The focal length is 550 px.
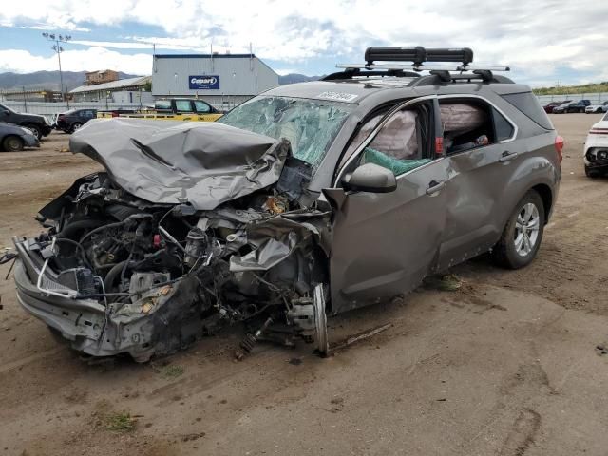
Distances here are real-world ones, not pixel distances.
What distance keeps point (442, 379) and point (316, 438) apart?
3.59 feet

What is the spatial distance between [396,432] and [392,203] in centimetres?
166

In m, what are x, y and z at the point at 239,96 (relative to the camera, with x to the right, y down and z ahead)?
(-5.61, -11.50, 48.00)

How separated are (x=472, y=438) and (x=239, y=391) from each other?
1.41 meters

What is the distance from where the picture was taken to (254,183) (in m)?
3.88

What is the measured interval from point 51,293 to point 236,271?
1082 millimetres

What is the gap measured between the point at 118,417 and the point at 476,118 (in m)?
3.94

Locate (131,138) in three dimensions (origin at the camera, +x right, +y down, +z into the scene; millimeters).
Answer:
(-1313, -683, 4180)

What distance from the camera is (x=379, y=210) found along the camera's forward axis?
3984 millimetres

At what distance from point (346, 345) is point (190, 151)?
1.87 meters

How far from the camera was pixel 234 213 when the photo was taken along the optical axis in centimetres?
369

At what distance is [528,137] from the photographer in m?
5.51

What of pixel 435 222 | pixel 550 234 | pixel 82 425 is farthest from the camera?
pixel 550 234

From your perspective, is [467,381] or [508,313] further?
[508,313]

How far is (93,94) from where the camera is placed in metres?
74.4

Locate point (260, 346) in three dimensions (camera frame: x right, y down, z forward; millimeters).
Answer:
(-319, 873, 4051)

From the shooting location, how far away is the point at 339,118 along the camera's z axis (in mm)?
4258

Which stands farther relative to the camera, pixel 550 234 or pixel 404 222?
pixel 550 234

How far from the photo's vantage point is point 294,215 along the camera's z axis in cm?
349

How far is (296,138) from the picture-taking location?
14.5 feet

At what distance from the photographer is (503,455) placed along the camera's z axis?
2922 mm

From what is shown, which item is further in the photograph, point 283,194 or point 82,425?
point 283,194

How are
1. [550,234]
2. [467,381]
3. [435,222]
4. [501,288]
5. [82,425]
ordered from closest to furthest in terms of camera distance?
[82,425]
[467,381]
[435,222]
[501,288]
[550,234]
